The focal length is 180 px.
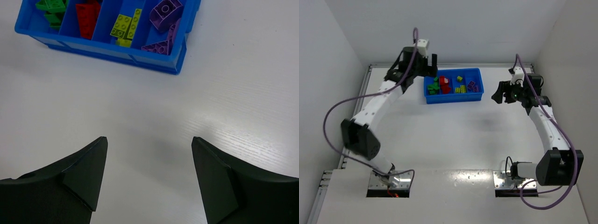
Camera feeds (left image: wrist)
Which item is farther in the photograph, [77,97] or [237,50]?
[77,97]

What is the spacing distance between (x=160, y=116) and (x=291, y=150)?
0.225 meters

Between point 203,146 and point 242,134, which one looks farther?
point 242,134

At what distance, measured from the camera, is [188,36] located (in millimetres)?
355

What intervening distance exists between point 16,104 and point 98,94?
233 mm

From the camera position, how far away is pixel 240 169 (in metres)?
0.079

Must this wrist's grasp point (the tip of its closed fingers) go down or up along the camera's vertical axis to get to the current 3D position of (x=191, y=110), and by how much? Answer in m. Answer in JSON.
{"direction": "up", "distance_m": 0.028}

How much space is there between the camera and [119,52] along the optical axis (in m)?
0.301

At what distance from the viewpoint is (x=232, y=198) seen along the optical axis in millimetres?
76

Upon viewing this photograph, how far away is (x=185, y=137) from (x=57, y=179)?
11.28 inches

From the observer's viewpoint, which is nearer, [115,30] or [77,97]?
[115,30]

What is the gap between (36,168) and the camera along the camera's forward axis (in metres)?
0.422

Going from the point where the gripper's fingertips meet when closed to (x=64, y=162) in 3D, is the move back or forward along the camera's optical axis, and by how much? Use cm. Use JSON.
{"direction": "back", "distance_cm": 5.7}

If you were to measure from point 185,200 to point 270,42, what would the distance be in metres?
0.318

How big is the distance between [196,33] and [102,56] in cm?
20.0

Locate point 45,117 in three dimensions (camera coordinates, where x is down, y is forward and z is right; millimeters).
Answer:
(6, 430, -255)

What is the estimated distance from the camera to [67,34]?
384 mm

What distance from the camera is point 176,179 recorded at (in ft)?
1.105

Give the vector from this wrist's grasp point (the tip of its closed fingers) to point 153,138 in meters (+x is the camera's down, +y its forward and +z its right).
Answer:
(0.026, 0.207, 0.004)

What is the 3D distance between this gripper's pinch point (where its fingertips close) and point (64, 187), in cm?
8.1

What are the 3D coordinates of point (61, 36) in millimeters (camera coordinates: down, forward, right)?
(-142, 335, -168)

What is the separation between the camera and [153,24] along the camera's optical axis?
34.8cm

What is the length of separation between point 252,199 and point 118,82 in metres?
0.357

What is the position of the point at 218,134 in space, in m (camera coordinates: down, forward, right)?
(0.036, 0.325, 0.117)

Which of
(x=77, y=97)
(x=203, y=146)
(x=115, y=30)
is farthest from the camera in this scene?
(x=77, y=97)

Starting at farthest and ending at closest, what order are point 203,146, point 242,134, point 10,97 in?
point 10,97, point 242,134, point 203,146

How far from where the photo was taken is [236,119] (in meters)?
0.320
